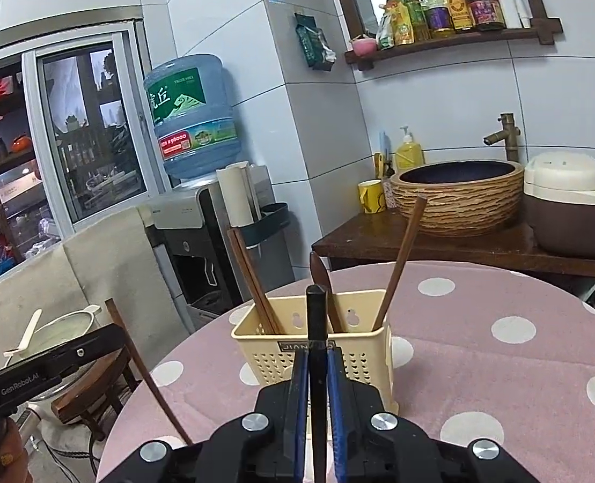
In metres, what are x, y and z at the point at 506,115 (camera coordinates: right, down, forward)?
(0.607, -0.394, 0.788)

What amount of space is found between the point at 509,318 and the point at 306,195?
0.702 meters

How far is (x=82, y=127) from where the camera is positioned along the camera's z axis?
0.965 metres

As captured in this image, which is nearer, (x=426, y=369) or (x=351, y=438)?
(x=351, y=438)

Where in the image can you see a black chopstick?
[317,411]

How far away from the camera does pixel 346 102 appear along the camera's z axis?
1.111m

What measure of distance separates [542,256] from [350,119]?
2.642ft

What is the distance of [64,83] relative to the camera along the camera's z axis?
87.2 cm

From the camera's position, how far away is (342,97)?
42.82 inches

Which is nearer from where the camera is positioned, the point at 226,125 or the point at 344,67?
the point at 226,125

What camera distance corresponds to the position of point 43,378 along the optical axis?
126 mm

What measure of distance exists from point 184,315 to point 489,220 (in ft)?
3.520

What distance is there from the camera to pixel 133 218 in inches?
41.58

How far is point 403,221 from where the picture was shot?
955 millimetres

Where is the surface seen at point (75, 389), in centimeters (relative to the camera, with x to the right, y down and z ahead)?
(-43.6, 26.9, 48.3)

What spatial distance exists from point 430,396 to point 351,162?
3.022 feet

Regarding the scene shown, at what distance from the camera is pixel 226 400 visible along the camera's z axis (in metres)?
0.422

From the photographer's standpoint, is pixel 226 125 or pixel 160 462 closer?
pixel 160 462
